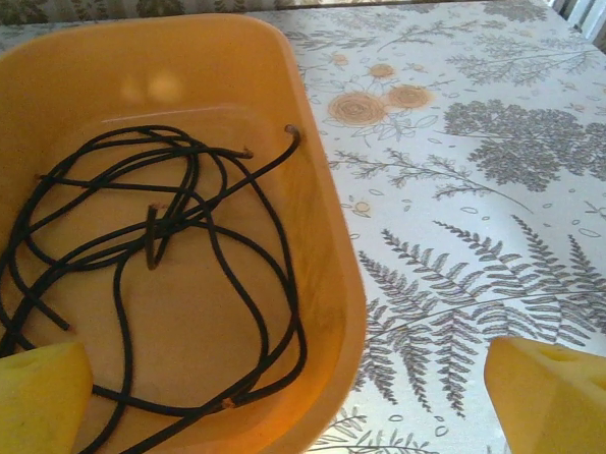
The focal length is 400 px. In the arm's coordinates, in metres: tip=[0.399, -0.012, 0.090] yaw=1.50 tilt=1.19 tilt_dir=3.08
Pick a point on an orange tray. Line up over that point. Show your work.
Orange tray: pixel (107, 58)
Going straight down, the gripper lands at: (294, 439)
Gap right in the picture: about -0.109 m
Gap up in the picture: about 0.202 m
Picture right, in the arm's axes = (cos(yaw), sin(yaw)) = (cos(1.50), sin(1.50)) = (0.071, 0.997)
Picture up, in the arm's axes = (-sin(yaw), cos(yaw)) = (-0.997, 0.071)
Move = gap right * picture right + gap up * picture up = -0.109 * (0.071, 0.997) + 0.202 * (-0.997, 0.071) = (-0.209, -0.094) m
New position = tip + move = (0.399, -0.012) + (-0.209, -0.094) = (0.190, -0.106) m
Distance to move = sqrt((-0.209)^2 + (-0.094)^2) = 0.229 m
Already lined up (within 0.02 m)? 0.229 >= 0.02, so no
